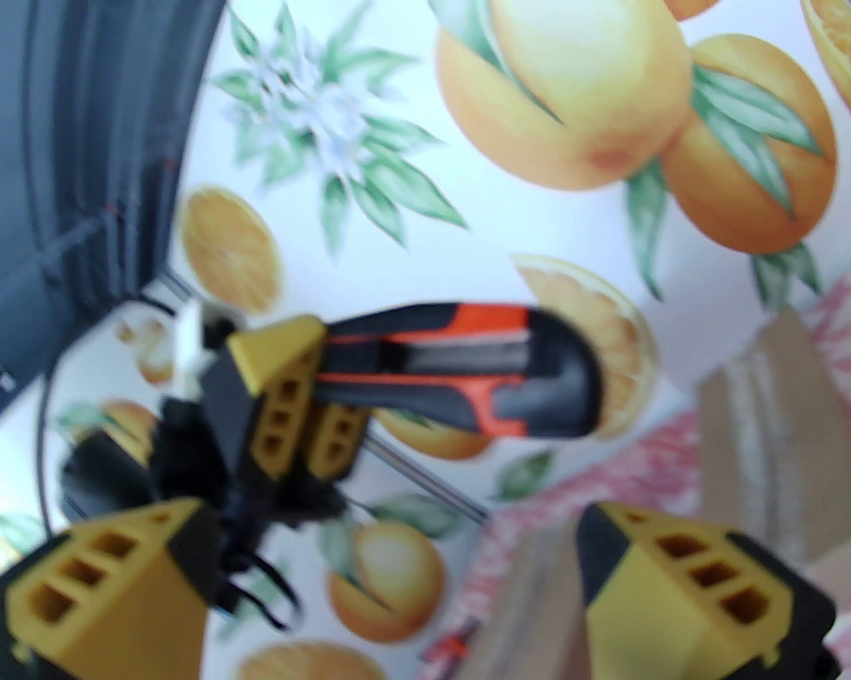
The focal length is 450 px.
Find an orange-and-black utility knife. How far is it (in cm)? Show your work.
Location: (492, 369)
Endpoints: (457, 427), (462, 303)
Size in pixels = √((462 - 457)² + (427 - 303)²) = 124 px
True size ≈ 3.8 cm
Depth = focal length · true size / size in pixels = 450 · 3.8 / 124 = 13.8 cm
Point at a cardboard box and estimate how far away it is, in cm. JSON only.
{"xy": [533, 636], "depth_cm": 28.6}
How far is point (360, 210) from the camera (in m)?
0.641
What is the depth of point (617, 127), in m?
0.417
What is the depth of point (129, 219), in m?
2.488
